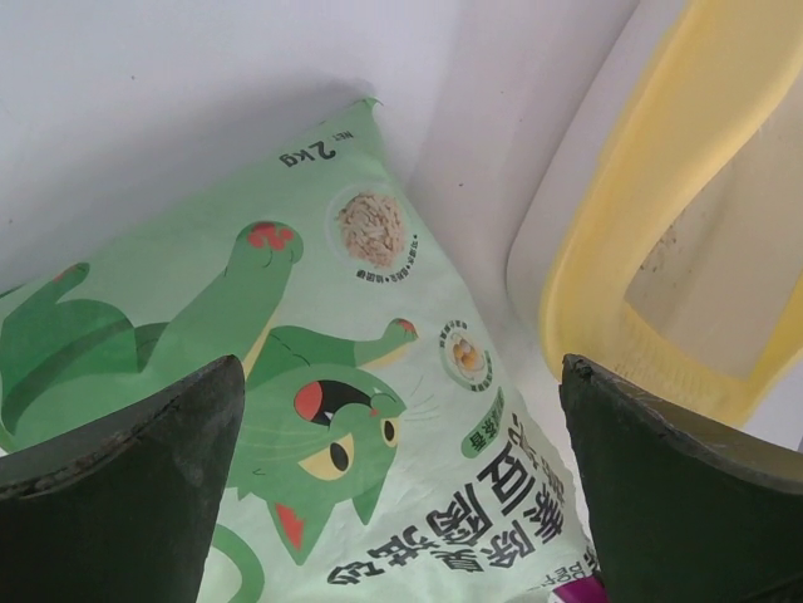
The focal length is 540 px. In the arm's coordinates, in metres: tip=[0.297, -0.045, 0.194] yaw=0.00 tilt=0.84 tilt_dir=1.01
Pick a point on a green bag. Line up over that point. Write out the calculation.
Green bag: at (398, 499)
Spot straight below the gripper: (282, 304)
Gap right in the picture: about 0.036 m
Gap up in the picture: about -0.086 m
Picture right, in the arm's axes = (cos(yaw), sin(yaw)) = (cos(0.00), sin(0.00)) = (1.000, 0.000)
Picture up, in the arm's axes = (-sin(yaw), cos(yaw)) = (0.000, 1.000)
Move = gap right * picture right + gap up * picture up = 0.036 * (1.000, 0.000) + (-0.086) * (0.000, 1.000) = (0.036, -0.086) m
Target = tip + move = (0.297, -0.045) + (0.036, -0.086) = (0.333, -0.131) m
Distance to move = sqrt(0.036^2 + (-0.086)^2) = 0.093 m
Already lined up (within 0.02 m)? 0.093 >= 0.02, so no
